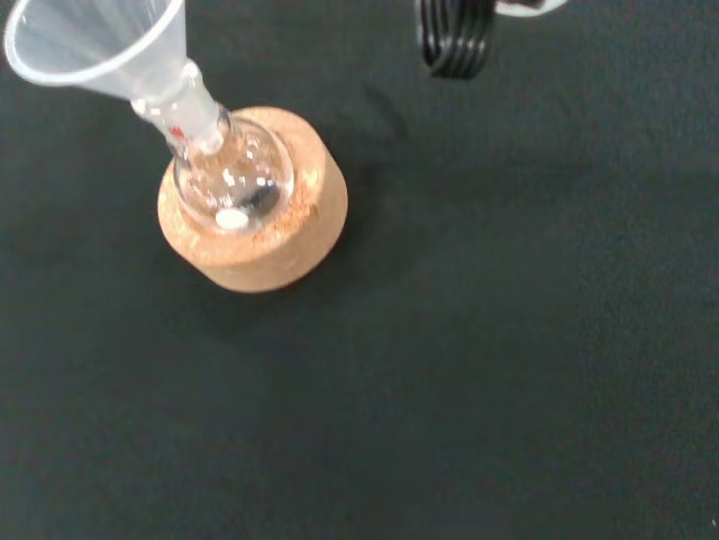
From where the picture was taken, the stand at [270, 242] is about 11.0 inches away.
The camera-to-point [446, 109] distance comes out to 12.5 inches.
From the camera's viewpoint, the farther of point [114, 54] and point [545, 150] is point [545, 150].
